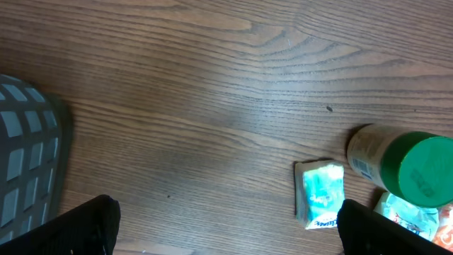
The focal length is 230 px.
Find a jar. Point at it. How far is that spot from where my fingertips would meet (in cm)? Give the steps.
Where the fingertips would meet: pixel (225, 209), depth: about 9.5 cm
Jar: pixel (400, 156), depth: about 19.9 cm
Ahead = object depth - fingertip depth = 19.9 - 9.5 = 10.4 cm
Right of the fingertips: about 15.2 cm
Down from the fingertips: about -0.9 cm
Straight-line distance = sqrt(ahead^2 + right^2 + down^2) = sqrt(10.4^2 + 15.2^2 + (-0.9)^2) = 18.4 cm
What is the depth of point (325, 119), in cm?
27.3
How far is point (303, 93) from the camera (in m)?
0.268
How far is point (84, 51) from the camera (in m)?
0.252
